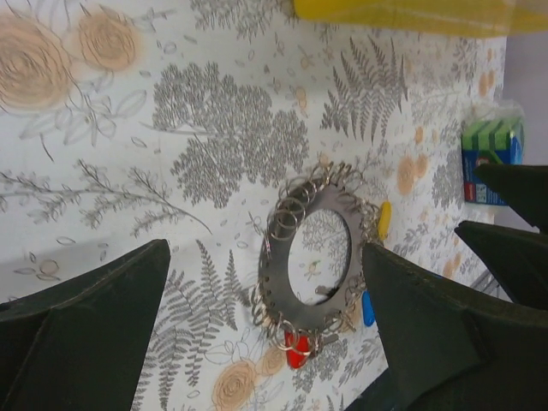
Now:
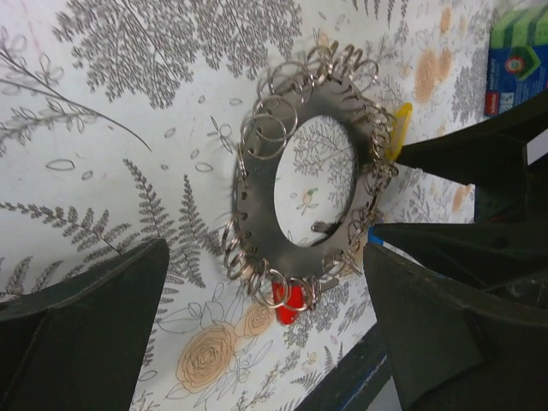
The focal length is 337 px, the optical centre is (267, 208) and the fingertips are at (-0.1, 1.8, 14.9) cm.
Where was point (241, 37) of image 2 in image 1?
[270, 162]
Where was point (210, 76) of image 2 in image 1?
[249, 187]
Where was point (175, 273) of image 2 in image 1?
[219, 317]
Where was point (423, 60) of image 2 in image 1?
[402, 163]
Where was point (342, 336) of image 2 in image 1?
[343, 388]
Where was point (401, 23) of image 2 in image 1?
[382, 141]
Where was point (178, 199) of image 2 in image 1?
[225, 265]
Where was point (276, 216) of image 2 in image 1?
[289, 280]
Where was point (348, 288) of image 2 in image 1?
[346, 344]
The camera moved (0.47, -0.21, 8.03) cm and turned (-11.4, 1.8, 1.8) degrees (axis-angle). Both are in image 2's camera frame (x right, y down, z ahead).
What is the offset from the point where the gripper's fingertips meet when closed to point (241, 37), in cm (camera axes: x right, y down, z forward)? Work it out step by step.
In image 1: (270, 162)
Lens distortion: small
Corrected for the turn = (270, 162) rotated by (11.4, -1.8, -1.8) degrees = (257, 91)
Shift in y = 91 - 37 = 54 px
Pixels from centre = 91 - 208 = -117 px
Depth = (focal length × move down - pixels from centre × move ahead) / shift = (337 × (-0.21) - (-117) × 8.03) / 54 = (-70.77 - (-939.51)) / 54 = 868.74 / 54 = 16.1 cm
Right of the camera = (x - centre x) × depth / focal length = (241 - 267) × 16.1 / 337 = -1.2 cm
Down from the camera = (y - centre y) × depth / focal length = (37 - 208) × 16.1 / 337 = -8.2 cm
From the fingertips = (right, down, depth) - fingertips = (-1.2, -8.2, 16.1) - (-0.1, 1.8, 14.9) = (-1.1, -10.0, 1.2) cm
Between the fingers? no
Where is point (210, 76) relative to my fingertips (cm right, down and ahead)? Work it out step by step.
In image 1: (249, 187)
Lens distortion: small
Corrected for the turn = (249, 187) rotated by (11.4, -1.8, -1.8) degrees = (236, 119)
Shift in y = 119 - 76 = 43 px
Pixels from centre = 119 - 208 = -89 px
Depth = (focal length × move down - pixels from centre × move ahead) / shift = (337 × (-0.21) - (-89) × 8.03) / 43 = (-70.77 - (-714.67)) / 43 = 643.9 / 43 = 15.0 cm
Right of the camera = (x - centre x) × depth / focal length = (210 - 267) × 15.0 / 337 = -2.5 cm
Down from the camera = (y - centre y) × depth / focal length = (76 - 208) × 15.0 / 337 = -5.9 cm
From the fingertips = (right, down, depth) - fingertips = (-2.5, -5.9, 15.0) - (-0.1, 1.8, 14.9) = (-2.4, -7.7, 0.1) cm
Between the fingers? no
